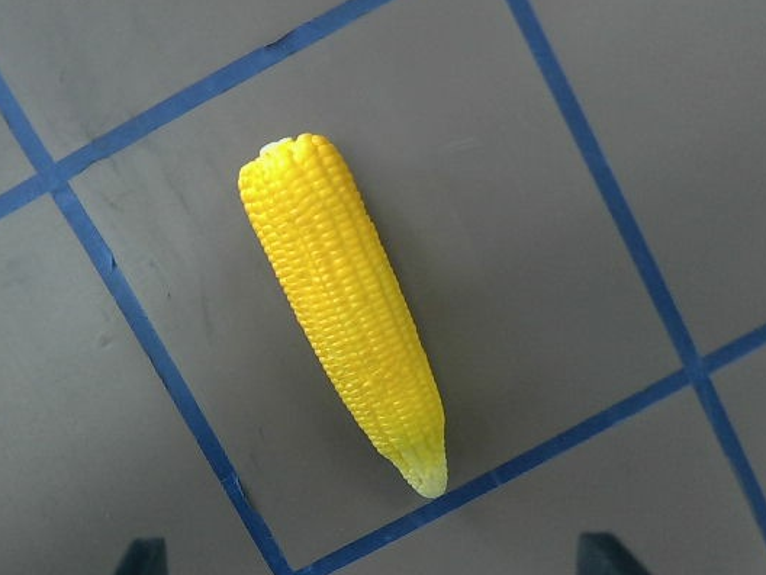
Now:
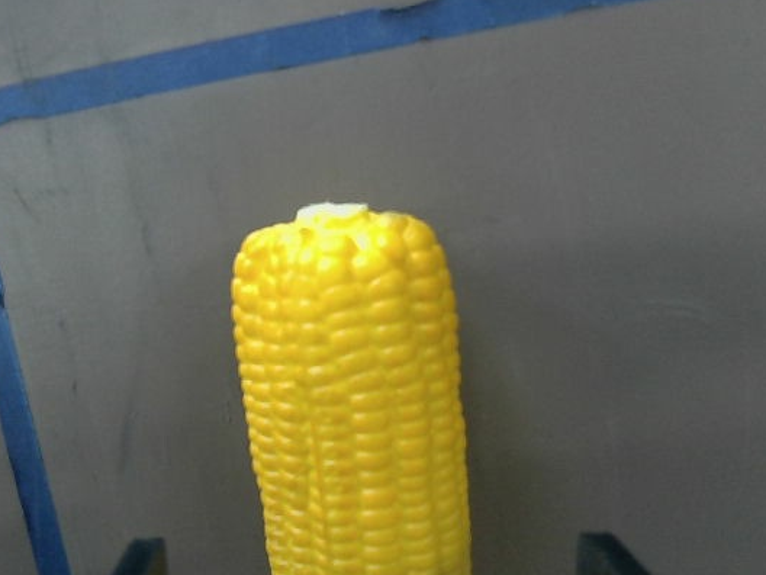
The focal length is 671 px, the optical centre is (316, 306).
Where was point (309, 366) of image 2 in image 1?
[290, 210]
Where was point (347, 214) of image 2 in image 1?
[283, 142]
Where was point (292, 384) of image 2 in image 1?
[285, 223]
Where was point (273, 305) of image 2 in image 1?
[264, 191]
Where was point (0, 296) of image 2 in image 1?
[113, 260]
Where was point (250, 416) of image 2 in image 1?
[270, 254]
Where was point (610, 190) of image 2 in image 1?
[407, 97]
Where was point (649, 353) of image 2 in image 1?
[457, 170]
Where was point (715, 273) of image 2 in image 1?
[473, 120]
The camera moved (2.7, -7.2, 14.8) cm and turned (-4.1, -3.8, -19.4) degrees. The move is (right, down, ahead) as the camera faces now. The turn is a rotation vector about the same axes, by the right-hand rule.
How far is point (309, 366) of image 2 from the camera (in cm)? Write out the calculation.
Same point in image 1: (290, 210)
Lens distortion: small
Without the rotation = (290, 210) rotated by (4.1, 3.8, 19.4) degrees = (376, 165)
Parallax in y = 165 - 366 = -201 px
Pixels from centre = 165 - 306 = -141 px
Depth = (focal length * move down - pixels from centre * move ahead) / parallax = (671 * (-7.2) - (-141) * 14.8) / (-201) = (-4831.2 - (-2086.8)) / (-201) = -2744.4 / (-201) = 13.7 cm
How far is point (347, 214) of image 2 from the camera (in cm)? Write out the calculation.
Same point in image 1: (283, 142)
Lens distortion: small
Without the rotation = (283, 142) rotated by (4.1, 3.8, 19.4) degrees = (392, 97)
Parallax in y = 97 - 214 = -117 px
Pixels from centre = 97 - 306 = -209 px
Depth = (focal length * move down - pixels from centre * move ahead) / parallax = (671 * (-7.2) - (-209) * 14.8) / (-117) = (-4831.2 - (-3093.2)) / (-117) = -1738 / (-117) = 14.9 cm
